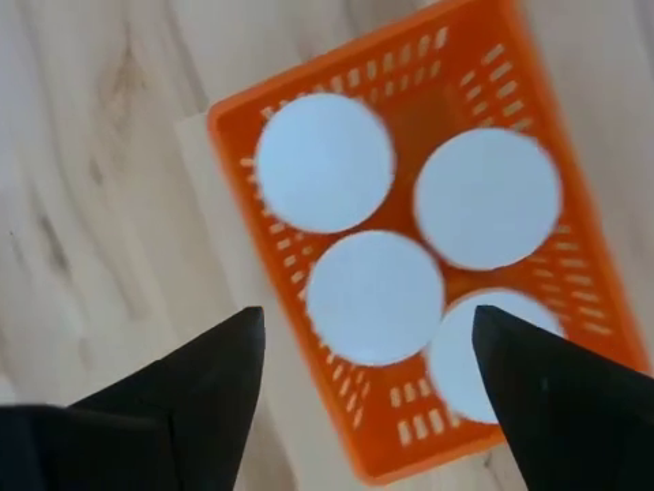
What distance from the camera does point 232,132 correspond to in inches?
6.27

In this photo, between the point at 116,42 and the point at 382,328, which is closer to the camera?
the point at 382,328

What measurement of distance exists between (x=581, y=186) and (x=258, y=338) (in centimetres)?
11.9

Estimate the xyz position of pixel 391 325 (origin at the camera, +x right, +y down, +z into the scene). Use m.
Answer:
(0.021, 0.026, 0.146)

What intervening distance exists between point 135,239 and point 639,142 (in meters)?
0.24

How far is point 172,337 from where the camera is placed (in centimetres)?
22.6

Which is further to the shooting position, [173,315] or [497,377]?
[173,315]

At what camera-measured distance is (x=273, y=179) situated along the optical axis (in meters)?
0.14

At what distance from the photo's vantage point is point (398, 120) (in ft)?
0.67

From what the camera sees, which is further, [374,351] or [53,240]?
[53,240]

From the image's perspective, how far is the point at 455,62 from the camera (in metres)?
0.18

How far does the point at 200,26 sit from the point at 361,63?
0.321 feet

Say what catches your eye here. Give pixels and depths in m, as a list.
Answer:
- basket (446, 56): 0.175 m
- tabletop (59, 205): 0.224 m

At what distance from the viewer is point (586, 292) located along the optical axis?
0.16m

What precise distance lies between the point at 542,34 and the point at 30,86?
24.7 centimetres

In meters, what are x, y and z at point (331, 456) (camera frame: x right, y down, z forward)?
(0.002, 0.108, 0.224)

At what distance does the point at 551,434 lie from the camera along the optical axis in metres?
0.07

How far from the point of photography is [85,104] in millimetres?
218
